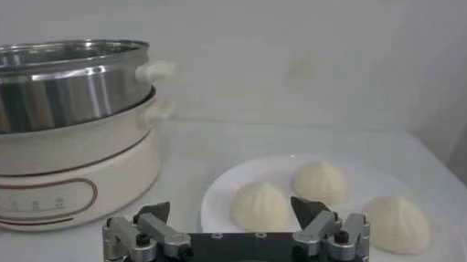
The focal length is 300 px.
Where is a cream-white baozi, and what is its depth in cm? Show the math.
Pixel: (397, 217)
Edge pixels: (397, 196), (397, 253)
Size in pixels = 253 - 196 = 57 px
Real size ≈ 6.6 cm
Depth = focal length · real size / size in pixels = 300 · 6.6 / 57 = 34.7 cm
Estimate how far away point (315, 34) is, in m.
0.647
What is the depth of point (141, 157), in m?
0.454
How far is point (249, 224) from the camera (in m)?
0.393
